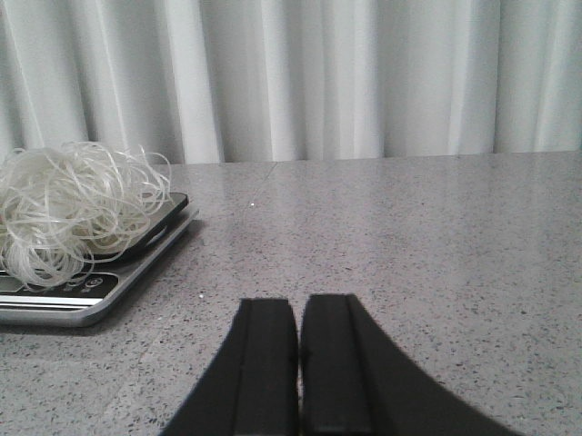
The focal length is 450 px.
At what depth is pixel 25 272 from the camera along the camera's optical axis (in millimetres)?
320

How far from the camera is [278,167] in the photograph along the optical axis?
689mm

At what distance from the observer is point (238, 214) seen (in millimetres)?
505

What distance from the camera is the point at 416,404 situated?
67 millimetres

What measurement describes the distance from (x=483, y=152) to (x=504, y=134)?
0.039 metres

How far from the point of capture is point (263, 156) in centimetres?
74.2

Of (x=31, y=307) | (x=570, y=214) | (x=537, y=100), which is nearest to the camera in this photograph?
(x=31, y=307)

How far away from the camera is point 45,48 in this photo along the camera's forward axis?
27.85 inches

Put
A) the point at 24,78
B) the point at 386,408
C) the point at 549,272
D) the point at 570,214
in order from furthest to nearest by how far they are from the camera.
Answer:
the point at 24,78, the point at 570,214, the point at 549,272, the point at 386,408

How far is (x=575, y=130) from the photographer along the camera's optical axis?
2.130ft

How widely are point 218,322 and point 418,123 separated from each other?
19.66 inches

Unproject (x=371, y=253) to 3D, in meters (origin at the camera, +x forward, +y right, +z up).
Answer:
(0.392, 0.073, -0.041)

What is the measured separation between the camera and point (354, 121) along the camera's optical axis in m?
0.692

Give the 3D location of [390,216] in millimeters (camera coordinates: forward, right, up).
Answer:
(470, 107, -10)

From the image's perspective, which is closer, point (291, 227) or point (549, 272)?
point (549, 272)

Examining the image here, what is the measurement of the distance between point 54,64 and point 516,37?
2.284ft

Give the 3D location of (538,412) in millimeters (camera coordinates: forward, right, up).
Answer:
(220, 122, -100)

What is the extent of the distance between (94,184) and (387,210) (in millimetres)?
294

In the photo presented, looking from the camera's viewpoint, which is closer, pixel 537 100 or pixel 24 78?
pixel 537 100

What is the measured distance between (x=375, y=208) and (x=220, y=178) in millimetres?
256

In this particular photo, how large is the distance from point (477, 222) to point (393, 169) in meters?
0.209

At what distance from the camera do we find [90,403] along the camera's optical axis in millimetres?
247

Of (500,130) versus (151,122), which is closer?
(500,130)
